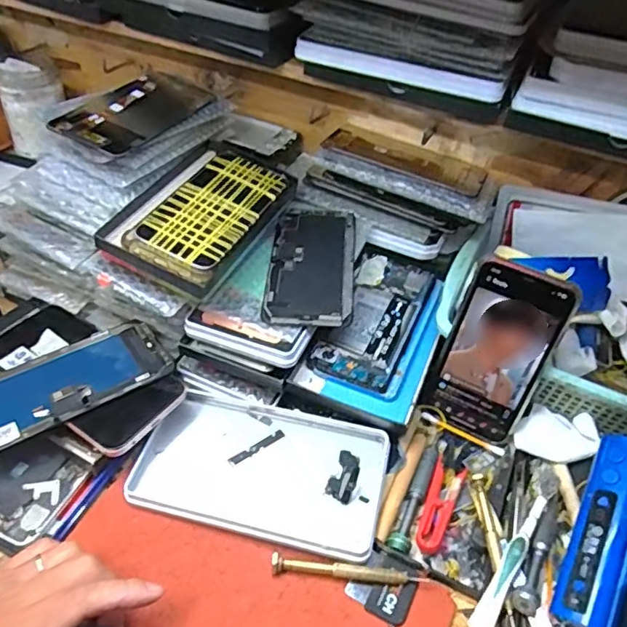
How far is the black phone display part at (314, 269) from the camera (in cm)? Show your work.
Opposite edges: (308, 211), (308, 324)
True size across the line of sight ≈ 10.3 cm
Apparent size = 324 - 211 = 113 px
Focal length ≈ 550 px
Depth = focal length · true size / apparent size = 550 · 10.3 / 113 = 50.1 cm
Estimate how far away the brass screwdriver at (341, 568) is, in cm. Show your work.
Opposite edges: (270, 564), (430, 579)
True size across the line of sight ≈ 11.0 cm
Apparent size = √((430 - 270)² + (579 - 564)²) = 161 px
Depth = focal length · true size / apparent size = 550 · 11.0 / 161 = 37.6 cm
